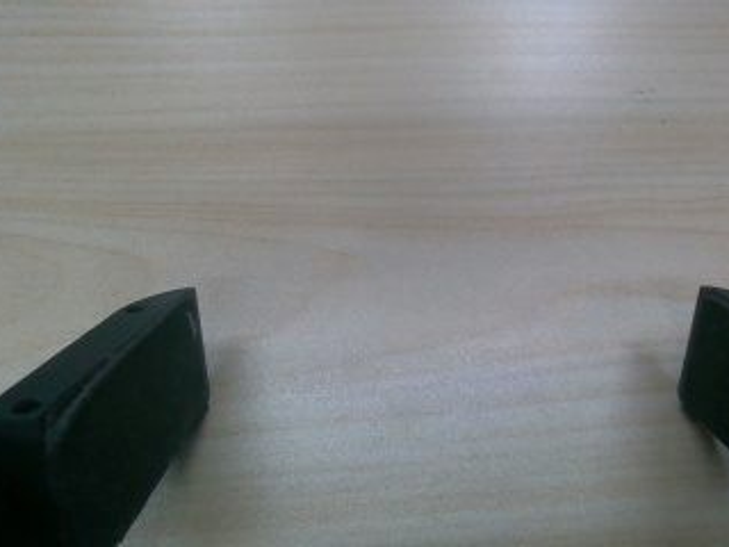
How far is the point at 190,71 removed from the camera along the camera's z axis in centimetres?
14.3

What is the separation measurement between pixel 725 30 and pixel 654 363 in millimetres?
112

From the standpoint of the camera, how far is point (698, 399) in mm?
85

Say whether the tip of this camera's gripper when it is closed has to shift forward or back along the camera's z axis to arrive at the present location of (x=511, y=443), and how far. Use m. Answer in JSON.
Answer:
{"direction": "back", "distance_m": 0.020}

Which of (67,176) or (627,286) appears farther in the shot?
(67,176)

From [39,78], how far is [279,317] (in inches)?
4.14

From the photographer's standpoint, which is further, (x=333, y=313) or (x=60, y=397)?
(x=333, y=313)

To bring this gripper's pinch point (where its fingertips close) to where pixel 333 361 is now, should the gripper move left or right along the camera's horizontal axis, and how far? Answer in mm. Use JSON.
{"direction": "left", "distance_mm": 23}

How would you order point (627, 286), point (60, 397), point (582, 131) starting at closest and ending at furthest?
point (60, 397) < point (627, 286) < point (582, 131)

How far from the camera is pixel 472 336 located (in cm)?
10.3

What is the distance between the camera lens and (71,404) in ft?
0.19

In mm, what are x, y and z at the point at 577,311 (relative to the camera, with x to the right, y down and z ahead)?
(46, 8, 104)

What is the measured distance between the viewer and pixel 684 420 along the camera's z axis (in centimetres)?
9.2

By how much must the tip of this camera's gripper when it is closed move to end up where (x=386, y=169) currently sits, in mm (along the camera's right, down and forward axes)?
(-11, -34, 11)

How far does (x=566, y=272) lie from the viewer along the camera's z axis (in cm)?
10.8

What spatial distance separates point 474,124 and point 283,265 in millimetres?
63

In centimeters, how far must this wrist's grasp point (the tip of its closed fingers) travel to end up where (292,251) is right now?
3.5

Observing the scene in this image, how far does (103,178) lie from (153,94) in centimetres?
3.0

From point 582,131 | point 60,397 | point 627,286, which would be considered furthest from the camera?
point 582,131

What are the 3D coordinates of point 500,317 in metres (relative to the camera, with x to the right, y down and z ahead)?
(0.029, 0.010, 0.104)

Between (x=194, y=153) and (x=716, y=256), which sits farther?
(x=194, y=153)

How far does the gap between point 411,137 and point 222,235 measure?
0.05m

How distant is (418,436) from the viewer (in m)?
0.09

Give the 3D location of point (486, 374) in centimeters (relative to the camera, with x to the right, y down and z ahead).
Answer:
(2.5, 2.1, 9.9)

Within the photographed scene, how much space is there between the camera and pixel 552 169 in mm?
121

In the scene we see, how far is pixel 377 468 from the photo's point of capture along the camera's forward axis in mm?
92
